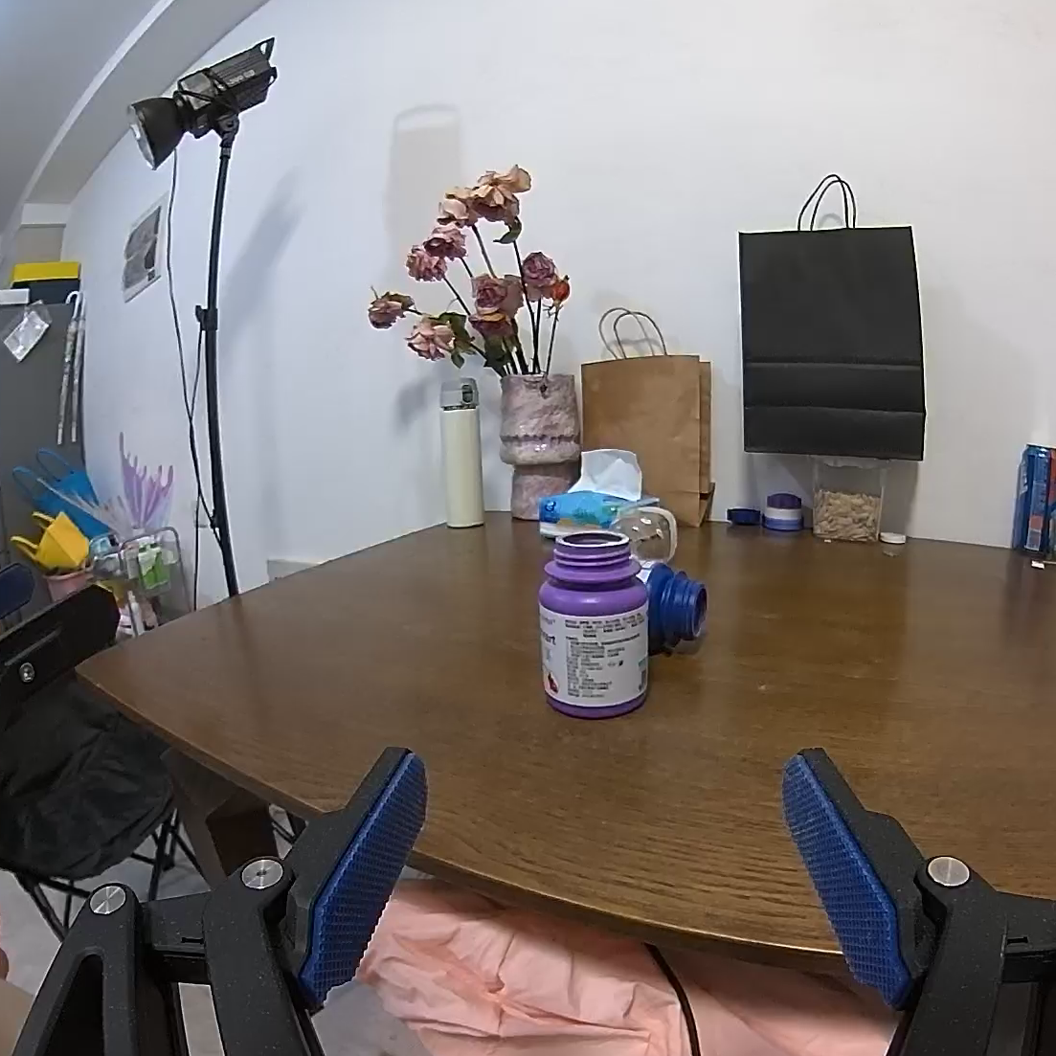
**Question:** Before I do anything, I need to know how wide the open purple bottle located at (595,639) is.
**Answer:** 6.3 cm.

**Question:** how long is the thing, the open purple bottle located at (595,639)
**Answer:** 10.8 cm.

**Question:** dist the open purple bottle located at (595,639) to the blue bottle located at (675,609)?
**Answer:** 9.7 cm.

